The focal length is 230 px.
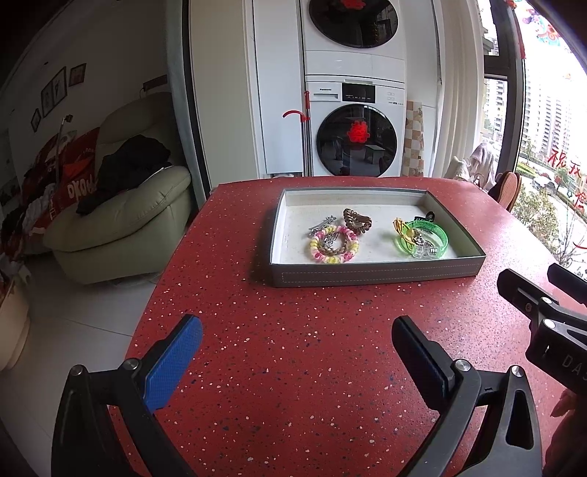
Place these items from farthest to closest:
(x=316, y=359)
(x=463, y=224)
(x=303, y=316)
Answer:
(x=463, y=224) > (x=303, y=316) > (x=316, y=359)

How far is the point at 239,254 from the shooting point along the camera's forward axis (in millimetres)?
321

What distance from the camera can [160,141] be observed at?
1079 mm

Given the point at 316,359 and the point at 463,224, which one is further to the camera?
the point at 463,224

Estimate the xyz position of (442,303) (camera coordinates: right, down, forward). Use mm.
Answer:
(173, 62, 222)

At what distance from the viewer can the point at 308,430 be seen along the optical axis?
0.447 ft

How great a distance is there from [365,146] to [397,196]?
38.39 inches

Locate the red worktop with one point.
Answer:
[294,367]

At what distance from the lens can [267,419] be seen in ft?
0.478

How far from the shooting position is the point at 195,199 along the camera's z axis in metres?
1.179

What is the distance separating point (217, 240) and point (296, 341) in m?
0.223

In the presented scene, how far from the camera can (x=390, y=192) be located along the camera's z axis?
39.5 cm

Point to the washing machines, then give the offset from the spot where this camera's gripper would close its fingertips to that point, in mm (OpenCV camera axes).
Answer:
[354,139], offset (341, -680, 1043)

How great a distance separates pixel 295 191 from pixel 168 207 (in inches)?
26.56

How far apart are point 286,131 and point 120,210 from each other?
0.973 meters

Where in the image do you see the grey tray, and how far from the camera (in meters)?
(374,272), 0.241 meters

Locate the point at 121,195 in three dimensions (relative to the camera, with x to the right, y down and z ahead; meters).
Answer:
(-0.827, -0.266, 0.816)

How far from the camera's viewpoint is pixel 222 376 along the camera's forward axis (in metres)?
0.178

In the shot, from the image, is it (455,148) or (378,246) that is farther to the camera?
(455,148)

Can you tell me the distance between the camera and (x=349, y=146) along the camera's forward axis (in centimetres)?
120.5
